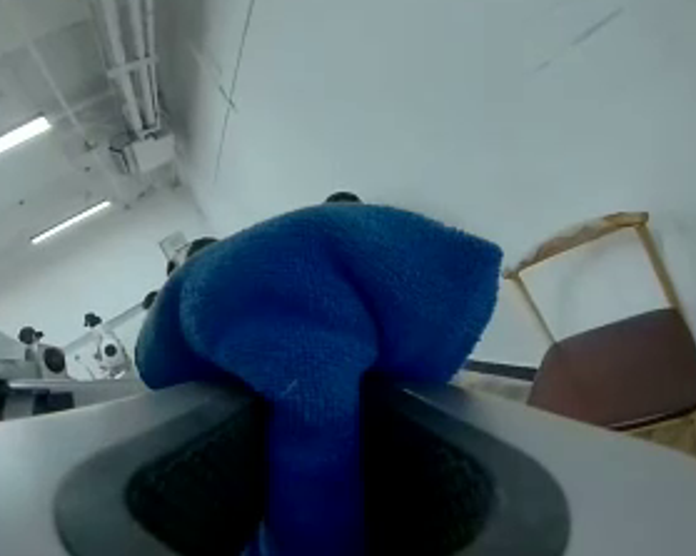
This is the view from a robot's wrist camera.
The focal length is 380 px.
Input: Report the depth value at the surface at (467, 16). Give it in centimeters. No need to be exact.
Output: 83 centimeters
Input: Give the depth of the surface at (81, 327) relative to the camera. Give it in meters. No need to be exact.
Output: 4.61 meters
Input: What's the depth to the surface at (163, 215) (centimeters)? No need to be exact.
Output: 536 centimeters
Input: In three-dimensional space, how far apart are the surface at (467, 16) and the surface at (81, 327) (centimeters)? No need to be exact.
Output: 570 centimeters
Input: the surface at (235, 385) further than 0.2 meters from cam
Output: Nope
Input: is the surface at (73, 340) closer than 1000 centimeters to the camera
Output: Yep
